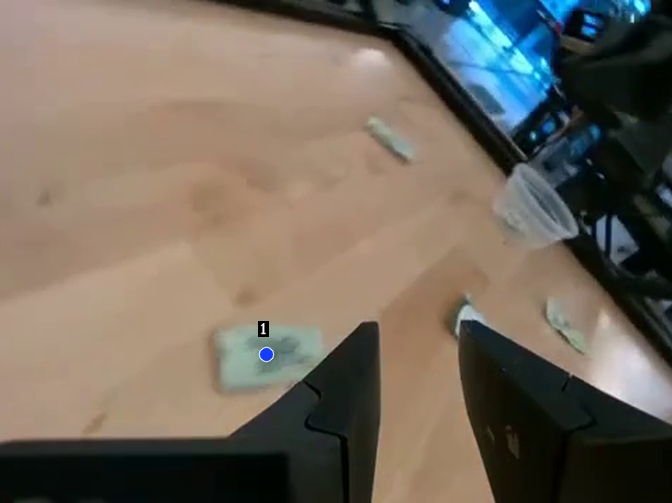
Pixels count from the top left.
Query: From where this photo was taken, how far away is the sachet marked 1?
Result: 227 mm
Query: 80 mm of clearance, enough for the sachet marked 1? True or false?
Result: true
